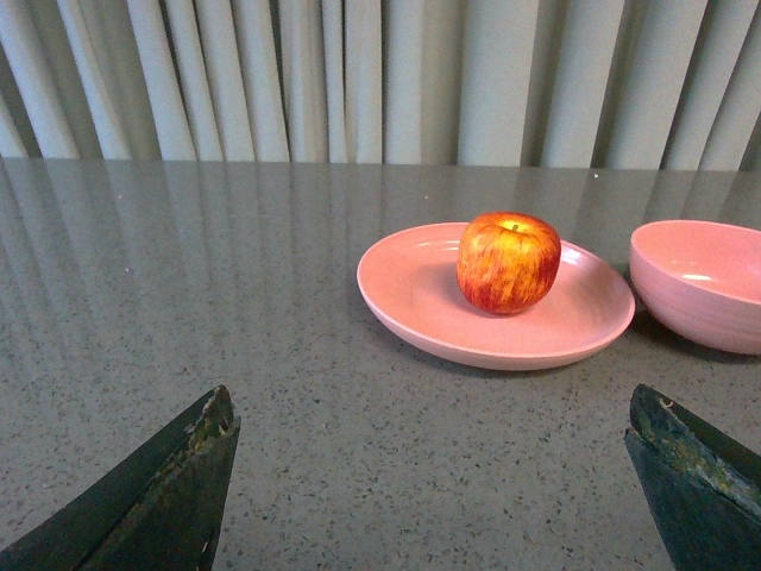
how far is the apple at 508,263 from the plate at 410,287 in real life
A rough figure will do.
Around 9 cm.
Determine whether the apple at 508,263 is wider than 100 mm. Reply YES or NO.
NO.
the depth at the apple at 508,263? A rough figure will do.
Around 30 cm.
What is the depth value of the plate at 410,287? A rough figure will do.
Around 37 cm.
